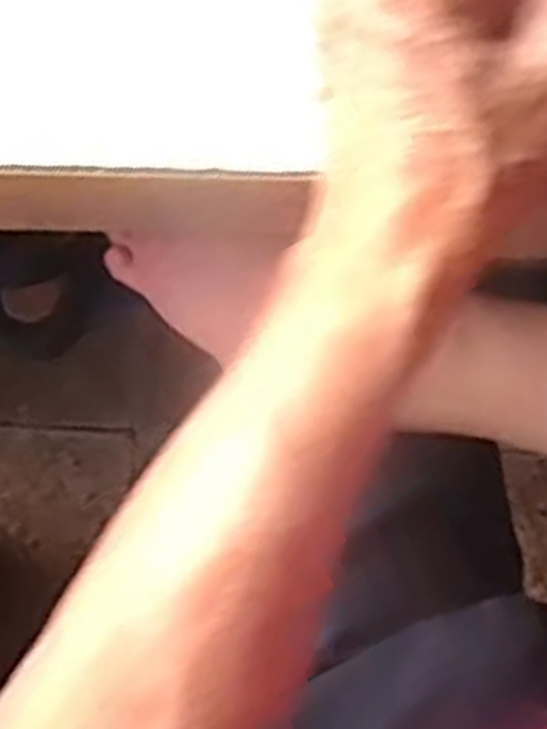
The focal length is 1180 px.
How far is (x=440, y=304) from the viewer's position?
0.325 m

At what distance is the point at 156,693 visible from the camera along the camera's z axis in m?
0.324

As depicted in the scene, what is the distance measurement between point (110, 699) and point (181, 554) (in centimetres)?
4.1

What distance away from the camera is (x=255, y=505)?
1.078ft

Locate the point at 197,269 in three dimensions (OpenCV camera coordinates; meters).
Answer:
(-0.039, -0.050, 0.611)

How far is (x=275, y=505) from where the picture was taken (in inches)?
12.97

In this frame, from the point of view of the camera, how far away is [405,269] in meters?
0.322

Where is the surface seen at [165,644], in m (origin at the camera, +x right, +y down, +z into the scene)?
(-0.029, 0.074, 0.326)

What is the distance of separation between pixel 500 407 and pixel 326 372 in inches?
10.44

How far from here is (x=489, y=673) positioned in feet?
1.534

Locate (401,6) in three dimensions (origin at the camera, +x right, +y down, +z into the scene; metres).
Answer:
(0.034, -0.094, 0.304)

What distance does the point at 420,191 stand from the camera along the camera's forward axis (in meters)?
0.318

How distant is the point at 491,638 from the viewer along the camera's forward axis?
48.4 cm

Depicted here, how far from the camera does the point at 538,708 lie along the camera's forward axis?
0.433 m
